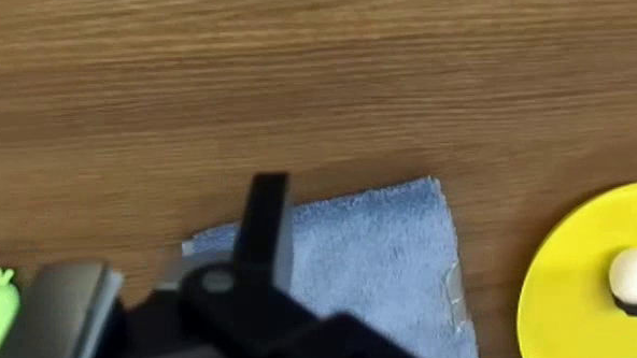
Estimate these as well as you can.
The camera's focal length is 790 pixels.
The estimated depth of the towel near (382, 257) from the camera is 49 centimeters.
Along the camera's viewing axis, the surface at (116, 212) is 50 centimeters out.
The surface at (111, 1) has a depth from the camera of 46 centimeters.
As the crow flies, the surface at (252, 159) to the towel near (382, 257) is 10 centimeters.
